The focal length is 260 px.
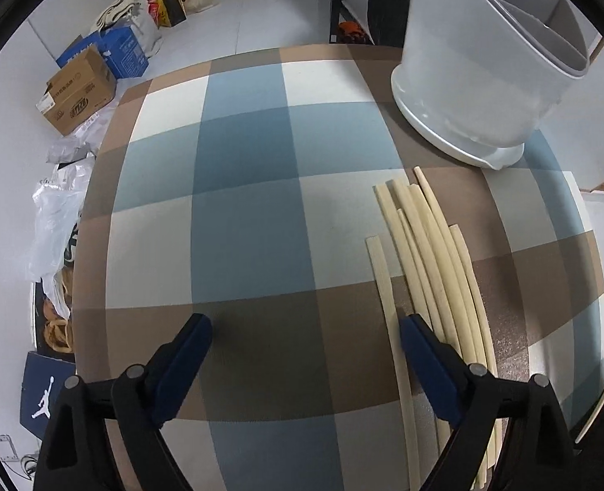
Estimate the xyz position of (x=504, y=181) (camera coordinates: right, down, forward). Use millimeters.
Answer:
(150, -48, 140)

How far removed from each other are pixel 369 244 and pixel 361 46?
7.65 inches

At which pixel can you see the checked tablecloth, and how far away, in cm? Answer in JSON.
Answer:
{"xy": [244, 217], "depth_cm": 13.3}

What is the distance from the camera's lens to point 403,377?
0.106 metres

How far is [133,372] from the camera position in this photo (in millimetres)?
63

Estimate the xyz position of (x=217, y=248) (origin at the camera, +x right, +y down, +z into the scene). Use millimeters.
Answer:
(-44, 2, 128)

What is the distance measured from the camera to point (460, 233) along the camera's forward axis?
127 mm

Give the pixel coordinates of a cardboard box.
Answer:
(78,93)

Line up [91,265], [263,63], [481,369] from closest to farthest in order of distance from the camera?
[481,369] < [91,265] < [263,63]

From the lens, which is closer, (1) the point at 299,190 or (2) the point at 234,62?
(1) the point at 299,190

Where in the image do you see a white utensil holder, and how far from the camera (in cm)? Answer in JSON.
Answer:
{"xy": [471, 85], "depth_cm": 8.5}

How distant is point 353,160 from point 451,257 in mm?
80

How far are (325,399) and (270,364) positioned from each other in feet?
0.104

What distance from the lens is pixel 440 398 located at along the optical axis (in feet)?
0.214

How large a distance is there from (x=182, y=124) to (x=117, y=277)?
4.48 inches

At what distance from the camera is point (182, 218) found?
5.25 inches

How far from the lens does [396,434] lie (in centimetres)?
9.7

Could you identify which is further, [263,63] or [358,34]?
[358,34]

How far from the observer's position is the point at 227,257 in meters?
0.127

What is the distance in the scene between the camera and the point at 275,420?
0.102 m
